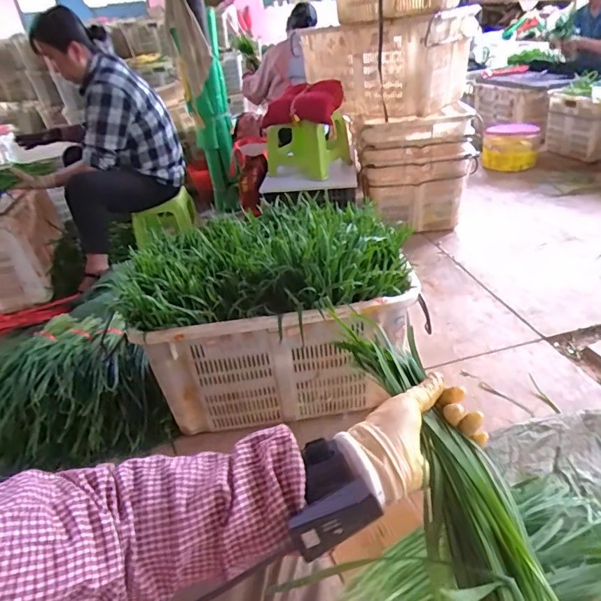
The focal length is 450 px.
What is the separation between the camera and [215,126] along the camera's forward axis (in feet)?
7.188

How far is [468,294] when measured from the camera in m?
1.569

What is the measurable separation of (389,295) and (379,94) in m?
1.138

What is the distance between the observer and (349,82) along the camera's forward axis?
177.4cm

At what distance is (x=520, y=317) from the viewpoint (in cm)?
146.3

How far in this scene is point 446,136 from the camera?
1720 millimetres

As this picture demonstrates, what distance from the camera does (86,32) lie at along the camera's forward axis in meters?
1.778

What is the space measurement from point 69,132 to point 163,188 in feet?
1.737

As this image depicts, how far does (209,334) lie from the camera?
0.973m

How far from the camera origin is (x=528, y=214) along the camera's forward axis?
2039 mm

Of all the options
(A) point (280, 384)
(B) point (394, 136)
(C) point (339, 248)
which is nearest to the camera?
(C) point (339, 248)

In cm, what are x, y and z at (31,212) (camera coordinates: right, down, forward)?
(-123.1, -40.2, 207.4)

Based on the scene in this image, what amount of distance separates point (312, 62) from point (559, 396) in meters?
1.435

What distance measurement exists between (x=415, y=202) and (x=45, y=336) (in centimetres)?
146.0

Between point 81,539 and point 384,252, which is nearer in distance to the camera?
point 81,539

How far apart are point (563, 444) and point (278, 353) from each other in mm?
678

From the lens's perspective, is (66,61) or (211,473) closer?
(211,473)

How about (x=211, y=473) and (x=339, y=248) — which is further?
(x=339, y=248)

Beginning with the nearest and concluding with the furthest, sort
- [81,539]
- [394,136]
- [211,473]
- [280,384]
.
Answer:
1. [81,539]
2. [211,473]
3. [280,384]
4. [394,136]

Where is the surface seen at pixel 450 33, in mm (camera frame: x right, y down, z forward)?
(536, -955, 1626)

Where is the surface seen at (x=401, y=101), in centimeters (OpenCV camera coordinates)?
(40.2, -79.5, 181.6)

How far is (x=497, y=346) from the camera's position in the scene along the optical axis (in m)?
1.354

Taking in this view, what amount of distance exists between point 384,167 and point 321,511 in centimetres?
166.2
